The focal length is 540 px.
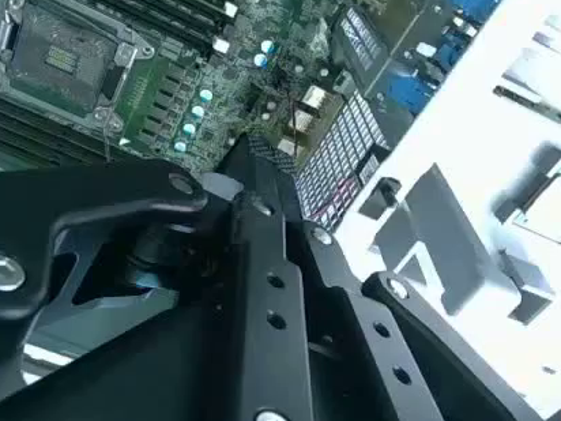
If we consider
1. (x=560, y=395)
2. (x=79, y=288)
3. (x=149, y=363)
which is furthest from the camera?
(x=560, y=395)

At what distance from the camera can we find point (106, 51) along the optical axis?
0.32m

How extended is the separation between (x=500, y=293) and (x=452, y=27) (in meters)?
0.14

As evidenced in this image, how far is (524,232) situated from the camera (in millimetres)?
423

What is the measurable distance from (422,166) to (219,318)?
14.1 cm

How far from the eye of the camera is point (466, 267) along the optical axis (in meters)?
0.30

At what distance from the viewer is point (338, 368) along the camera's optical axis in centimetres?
9.6

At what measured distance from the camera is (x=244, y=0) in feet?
1.04

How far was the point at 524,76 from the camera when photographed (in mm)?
366

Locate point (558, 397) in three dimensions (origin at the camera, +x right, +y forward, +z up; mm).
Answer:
(270, 560, -182)

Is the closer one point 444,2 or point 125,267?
point 125,267

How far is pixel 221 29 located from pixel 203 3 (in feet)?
0.06

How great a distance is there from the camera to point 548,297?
42.3 cm

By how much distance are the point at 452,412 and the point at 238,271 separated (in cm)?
5.0

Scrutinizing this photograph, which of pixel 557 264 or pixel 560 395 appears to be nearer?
pixel 557 264

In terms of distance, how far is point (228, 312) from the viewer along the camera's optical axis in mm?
87

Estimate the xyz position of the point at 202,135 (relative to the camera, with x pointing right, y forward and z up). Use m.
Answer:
(-0.054, 0.363, 0.051)

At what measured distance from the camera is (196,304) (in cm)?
9.3

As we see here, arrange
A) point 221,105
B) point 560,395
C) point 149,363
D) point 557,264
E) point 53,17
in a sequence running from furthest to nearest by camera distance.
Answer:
point 560,395, point 557,264, point 221,105, point 53,17, point 149,363

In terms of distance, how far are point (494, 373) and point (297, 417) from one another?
58 millimetres

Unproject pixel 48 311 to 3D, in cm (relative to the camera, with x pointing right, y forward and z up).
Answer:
(-4.1, 9.1, -1.8)

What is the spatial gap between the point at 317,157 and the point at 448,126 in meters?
0.12

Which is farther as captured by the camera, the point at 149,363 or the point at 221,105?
the point at 221,105
